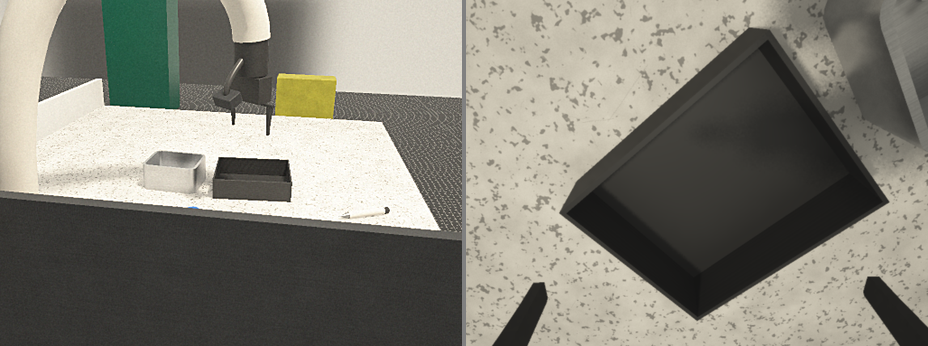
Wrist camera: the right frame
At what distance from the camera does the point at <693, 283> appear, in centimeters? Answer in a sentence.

Looking through the camera, the point at <693, 283> is about 30.6 centimeters away.

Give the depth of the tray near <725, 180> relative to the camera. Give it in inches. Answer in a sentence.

Measured from the camera, the tray near <725, 180> is 10.5 inches away.

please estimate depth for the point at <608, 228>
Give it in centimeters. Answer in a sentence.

The camera sees the point at <608, 228> at a depth of 24.5 centimeters.

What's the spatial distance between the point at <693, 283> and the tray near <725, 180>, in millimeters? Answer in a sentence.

Measured point to point, the point at <693, 283> and the tray near <725, 180> are 112 millimeters apart.

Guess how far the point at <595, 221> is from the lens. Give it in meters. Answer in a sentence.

The distance from the camera to the point at <595, 221> is 0.236 meters.

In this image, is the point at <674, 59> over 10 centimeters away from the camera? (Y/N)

Y

